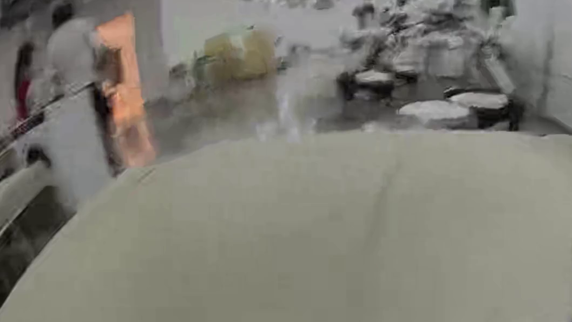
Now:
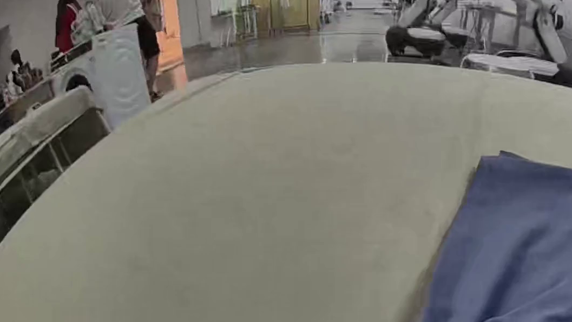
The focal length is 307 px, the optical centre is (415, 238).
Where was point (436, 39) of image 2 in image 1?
[385, 81]
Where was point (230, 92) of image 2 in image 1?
[155, 188]
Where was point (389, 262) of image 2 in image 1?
out of view
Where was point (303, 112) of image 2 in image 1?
[207, 223]
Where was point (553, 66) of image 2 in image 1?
[501, 97]
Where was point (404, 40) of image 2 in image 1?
[354, 85]
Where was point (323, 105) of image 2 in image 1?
[228, 211]
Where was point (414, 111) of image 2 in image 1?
[313, 212]
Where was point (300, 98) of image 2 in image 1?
[211, 200]
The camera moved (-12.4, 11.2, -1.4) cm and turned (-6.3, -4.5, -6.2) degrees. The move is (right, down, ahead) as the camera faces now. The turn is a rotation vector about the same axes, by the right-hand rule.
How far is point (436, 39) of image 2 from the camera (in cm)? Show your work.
In image 1: (385, 81)
Lens distortion: too large to triangulate
Estimated depth ≈ 316.0 cm
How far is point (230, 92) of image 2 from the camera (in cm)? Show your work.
In image 1: (155, 188)
Lens distortion: too large to triangulate
Estimated depth ≈ 65.0 cm
